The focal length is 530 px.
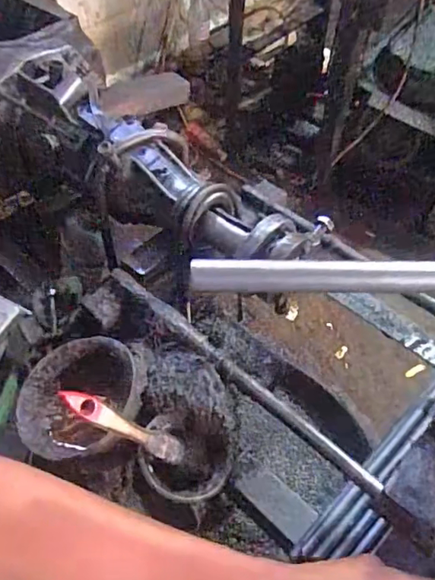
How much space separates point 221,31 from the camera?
7.724ft

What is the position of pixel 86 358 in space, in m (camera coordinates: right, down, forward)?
(-0.133, 0.070, 0.529)

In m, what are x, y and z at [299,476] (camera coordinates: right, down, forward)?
(0.080, 0.183, 0.509)

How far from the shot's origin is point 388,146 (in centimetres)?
150.2

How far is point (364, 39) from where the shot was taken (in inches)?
60.67

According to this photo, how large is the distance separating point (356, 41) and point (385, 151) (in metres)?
0.328

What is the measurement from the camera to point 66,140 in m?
0.625

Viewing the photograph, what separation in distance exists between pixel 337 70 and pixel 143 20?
0.777 meters

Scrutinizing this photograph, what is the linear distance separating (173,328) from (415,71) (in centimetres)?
129.8

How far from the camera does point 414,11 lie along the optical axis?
1423 millimetres

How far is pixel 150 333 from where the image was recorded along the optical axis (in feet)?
1.741

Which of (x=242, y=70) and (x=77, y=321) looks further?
(x=242, y=70)

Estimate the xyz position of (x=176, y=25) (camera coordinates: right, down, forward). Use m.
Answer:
(-0.169, -1.061, 2.203)

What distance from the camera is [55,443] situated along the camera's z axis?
0.504m

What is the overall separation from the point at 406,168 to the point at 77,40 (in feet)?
3.484

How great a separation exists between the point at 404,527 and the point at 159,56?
79.99 inches

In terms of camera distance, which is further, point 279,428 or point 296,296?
point 296,296

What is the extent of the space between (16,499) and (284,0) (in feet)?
8.650

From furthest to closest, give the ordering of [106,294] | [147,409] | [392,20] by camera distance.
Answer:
[392,20], [106,294], [147,409]

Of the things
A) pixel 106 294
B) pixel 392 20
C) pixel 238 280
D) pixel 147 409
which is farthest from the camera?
pixel 392 20

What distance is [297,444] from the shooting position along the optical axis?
51.7cm

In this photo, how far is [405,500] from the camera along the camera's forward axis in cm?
40.6
